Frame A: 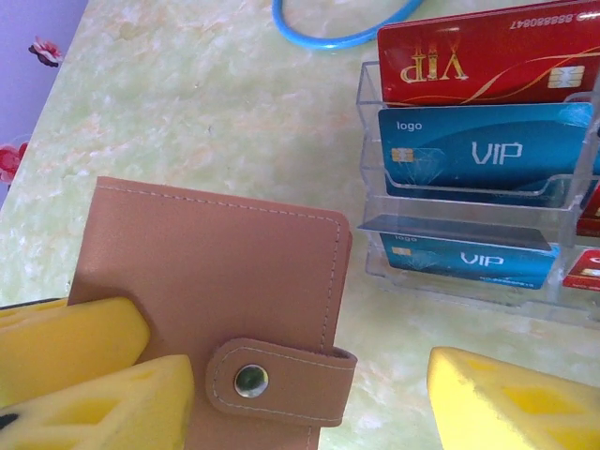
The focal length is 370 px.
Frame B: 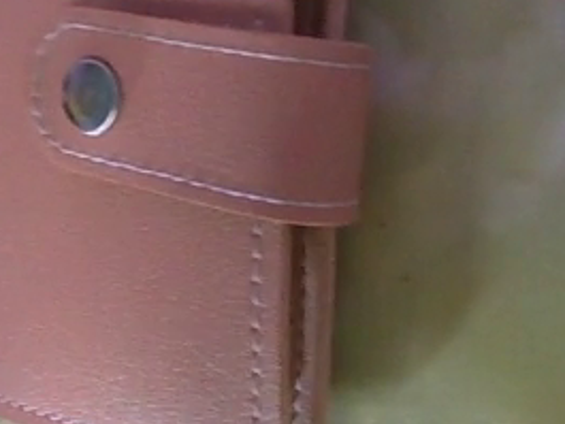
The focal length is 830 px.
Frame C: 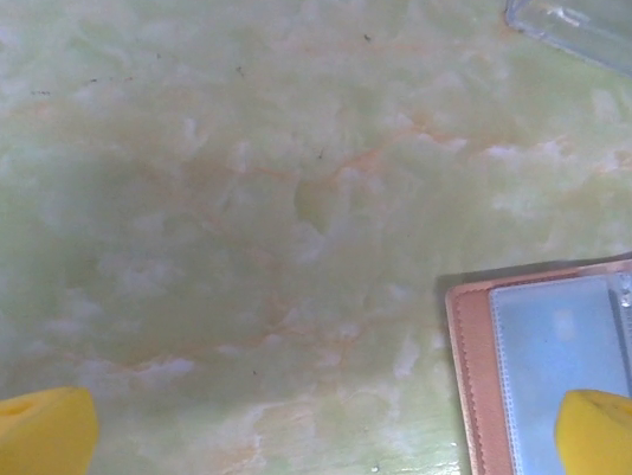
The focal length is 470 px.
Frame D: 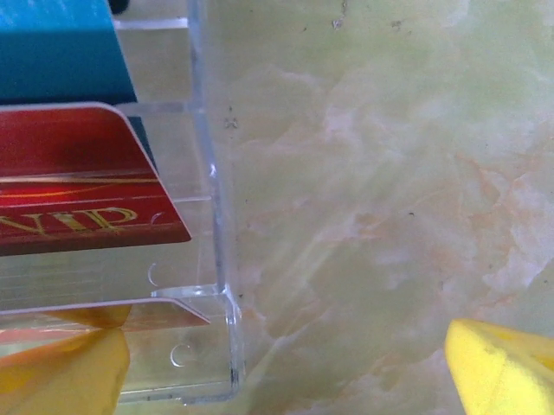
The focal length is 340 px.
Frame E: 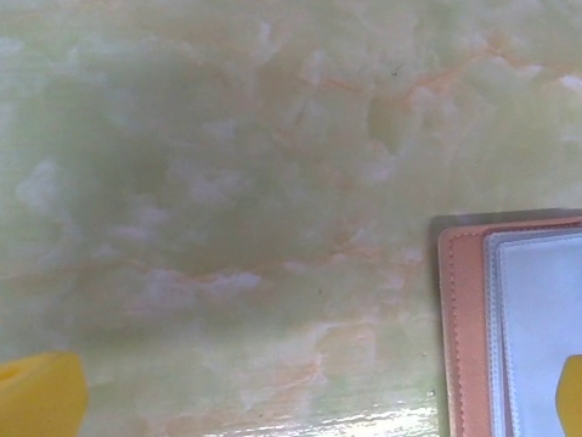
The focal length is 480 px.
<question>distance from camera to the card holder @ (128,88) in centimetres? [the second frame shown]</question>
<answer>10.3 cm</answer>
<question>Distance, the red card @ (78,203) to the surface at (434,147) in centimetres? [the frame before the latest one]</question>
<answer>12.1 cm</answer>
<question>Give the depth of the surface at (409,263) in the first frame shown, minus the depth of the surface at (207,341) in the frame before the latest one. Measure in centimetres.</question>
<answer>12.1 cm</answer>
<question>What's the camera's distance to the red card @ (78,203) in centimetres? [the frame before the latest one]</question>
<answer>7.9 cm</answer>
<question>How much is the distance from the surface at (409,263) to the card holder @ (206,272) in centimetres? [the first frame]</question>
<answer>15.7 cm</answer>
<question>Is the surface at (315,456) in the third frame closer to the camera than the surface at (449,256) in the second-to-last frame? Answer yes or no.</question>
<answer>no</answer>
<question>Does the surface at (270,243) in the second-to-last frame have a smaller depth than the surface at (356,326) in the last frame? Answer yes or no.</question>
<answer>yes</answer>
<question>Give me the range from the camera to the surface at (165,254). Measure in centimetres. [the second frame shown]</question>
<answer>11.0 cm</answer>
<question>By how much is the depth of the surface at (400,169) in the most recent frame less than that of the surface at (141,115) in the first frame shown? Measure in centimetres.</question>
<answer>23.5 cm</answer>
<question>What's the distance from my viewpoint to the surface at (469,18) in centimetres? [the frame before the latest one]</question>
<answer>14.4 cm</answer>
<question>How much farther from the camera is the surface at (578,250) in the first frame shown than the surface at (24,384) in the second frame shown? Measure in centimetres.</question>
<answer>2.9 cm</answer>
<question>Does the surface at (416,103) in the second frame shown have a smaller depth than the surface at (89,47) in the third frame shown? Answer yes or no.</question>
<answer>yes</answer>
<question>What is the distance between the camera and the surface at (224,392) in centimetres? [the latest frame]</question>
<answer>15.3 cm</answer>
